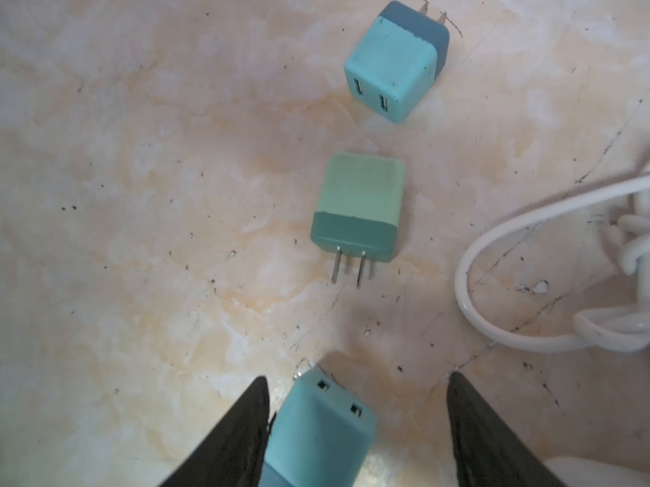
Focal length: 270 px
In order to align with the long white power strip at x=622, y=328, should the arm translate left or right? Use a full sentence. Relative to the gripper, the long white power strip at x=622, y=328 is on the right.
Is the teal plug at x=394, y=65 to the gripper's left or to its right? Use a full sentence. Measured against the claw, the teal plug at x=394, y=65 lies right.
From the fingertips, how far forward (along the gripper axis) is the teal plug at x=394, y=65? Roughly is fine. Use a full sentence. The forward distance from the fingertips along the tool axis to the teal plug at x=394, y=65 is 4 inches.
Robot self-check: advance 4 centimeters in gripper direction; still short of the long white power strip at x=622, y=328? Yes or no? no
